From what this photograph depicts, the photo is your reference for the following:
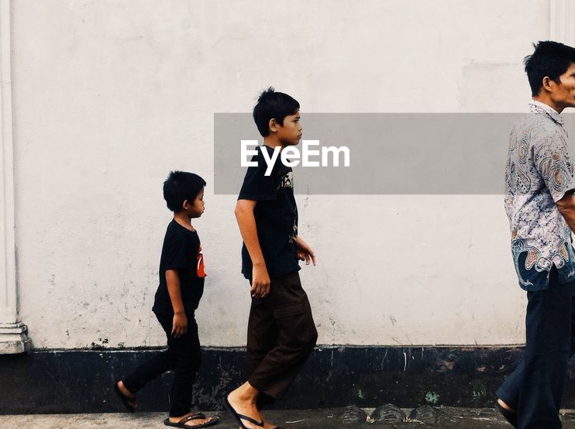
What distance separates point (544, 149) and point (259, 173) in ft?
4.41

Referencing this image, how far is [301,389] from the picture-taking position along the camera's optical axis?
4978 millimetres

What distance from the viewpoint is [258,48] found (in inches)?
191

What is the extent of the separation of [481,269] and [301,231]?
1070 mm

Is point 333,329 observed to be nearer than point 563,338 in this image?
No

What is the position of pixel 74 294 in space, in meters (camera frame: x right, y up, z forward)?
(-1.22, -0.46, 5.10)

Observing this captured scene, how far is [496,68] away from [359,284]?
4.84 feet

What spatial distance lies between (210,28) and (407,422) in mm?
2446

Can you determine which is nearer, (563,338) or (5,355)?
(563,338)

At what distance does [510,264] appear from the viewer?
4.91 meters

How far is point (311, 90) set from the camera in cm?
486

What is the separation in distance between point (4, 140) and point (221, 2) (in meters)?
1.46

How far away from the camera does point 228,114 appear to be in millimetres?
4914

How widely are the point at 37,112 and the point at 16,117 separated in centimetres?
12

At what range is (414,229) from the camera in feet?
16.2

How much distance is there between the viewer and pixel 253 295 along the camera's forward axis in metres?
4.23

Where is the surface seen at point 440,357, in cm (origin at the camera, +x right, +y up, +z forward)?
(88, -82, 491)

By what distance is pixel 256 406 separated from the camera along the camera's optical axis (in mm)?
4383

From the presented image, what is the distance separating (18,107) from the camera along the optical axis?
499cm

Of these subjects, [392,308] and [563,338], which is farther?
[392,308]

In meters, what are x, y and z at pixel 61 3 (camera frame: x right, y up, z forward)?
(-1.27, 1.20, 4.90)
